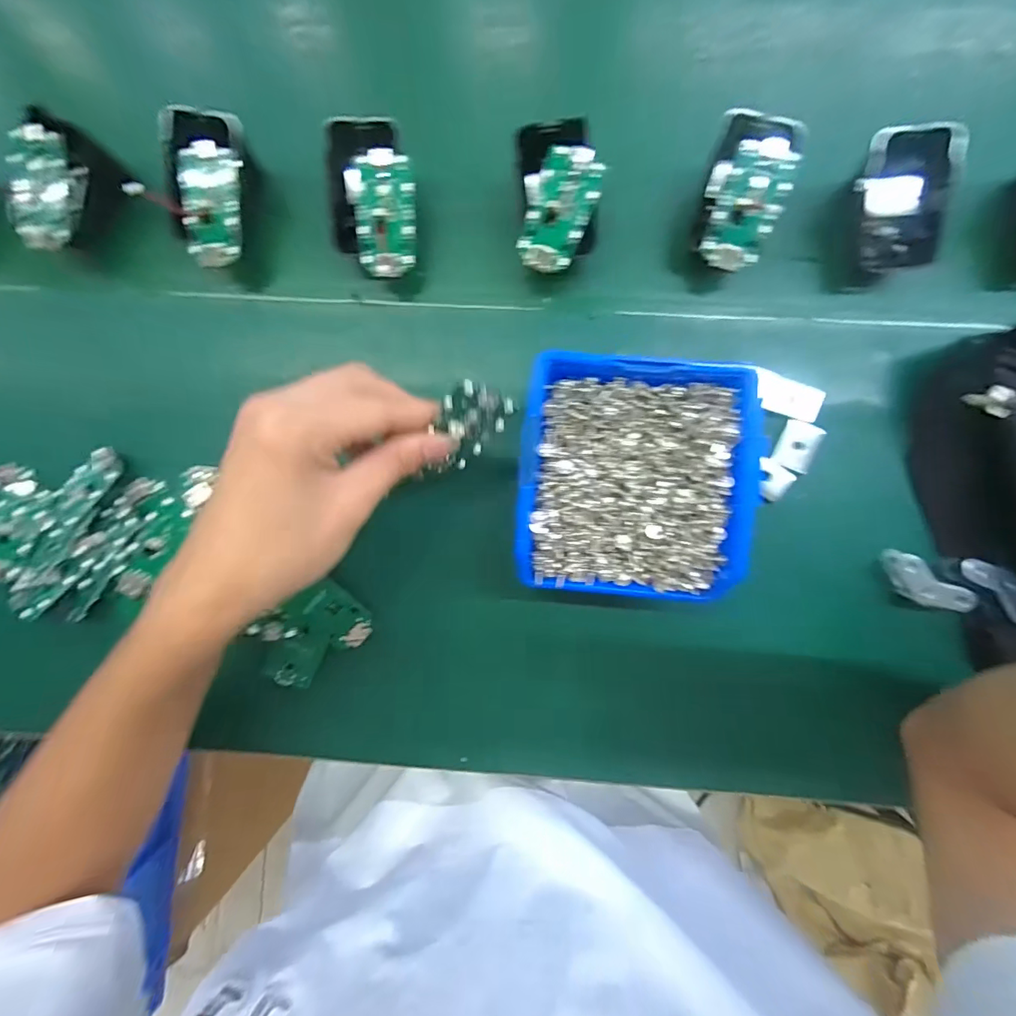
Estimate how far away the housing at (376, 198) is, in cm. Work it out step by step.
Opposite edges: (370, 117), (375, 280)
Physical span ≈ 9.4 cm
Span in the image = √((375 − 370)² + (280 − 117)²) = 163 px
Focal length ≈ 460 px
Distance from the camera = focal length × physical span / span in the image = 460 × 9.4 / 163 = 26.5 cm
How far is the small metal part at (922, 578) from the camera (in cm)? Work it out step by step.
Opposite edges: (881, 553), (971, 611)
Physical span ≈ 6.3 cm
Span in the image = √((971 − 881)² + (611 − 553)²) = 107 px
Distance from the camera = focal length × physical span / span in the image = 460 × 6.3 / 107 = 27.1 cm
